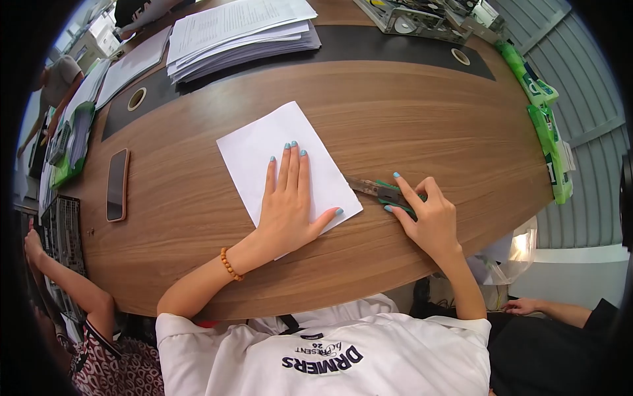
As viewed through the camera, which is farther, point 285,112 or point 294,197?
point 285,112

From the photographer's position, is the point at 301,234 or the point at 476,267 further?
the point at 476,267

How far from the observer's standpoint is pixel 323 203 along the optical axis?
29.4cm

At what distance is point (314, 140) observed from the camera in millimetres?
304

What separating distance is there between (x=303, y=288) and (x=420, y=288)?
998mm

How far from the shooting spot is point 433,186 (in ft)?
0.839

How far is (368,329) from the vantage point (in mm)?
238

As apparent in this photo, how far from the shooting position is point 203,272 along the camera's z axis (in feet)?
0.745

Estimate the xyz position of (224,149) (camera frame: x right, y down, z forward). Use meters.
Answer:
(-0.162, -0.082, 0.294)

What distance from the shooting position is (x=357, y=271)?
28.7 cm

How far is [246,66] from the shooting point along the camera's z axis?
32.3 centimetres

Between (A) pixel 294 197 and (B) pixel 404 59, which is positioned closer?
(A) pixel 294 197

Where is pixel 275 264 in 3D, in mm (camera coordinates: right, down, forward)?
(-72, 93, 279)

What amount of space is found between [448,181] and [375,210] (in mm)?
153

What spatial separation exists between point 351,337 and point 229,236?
0.743 feet

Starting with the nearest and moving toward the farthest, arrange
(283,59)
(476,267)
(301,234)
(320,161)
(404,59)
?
(301,234) → (320,161) → (283,59) → (404,59) → (476,267)

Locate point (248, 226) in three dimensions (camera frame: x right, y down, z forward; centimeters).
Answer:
(-11.2, 3.8, 28.4)

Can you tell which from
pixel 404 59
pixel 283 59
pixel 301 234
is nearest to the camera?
pixel 301 234

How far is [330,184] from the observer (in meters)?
0.295

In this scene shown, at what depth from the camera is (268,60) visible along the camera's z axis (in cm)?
32.8

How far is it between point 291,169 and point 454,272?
287mm

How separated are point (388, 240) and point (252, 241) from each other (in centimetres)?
19.6

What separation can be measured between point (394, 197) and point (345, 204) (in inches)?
2.83
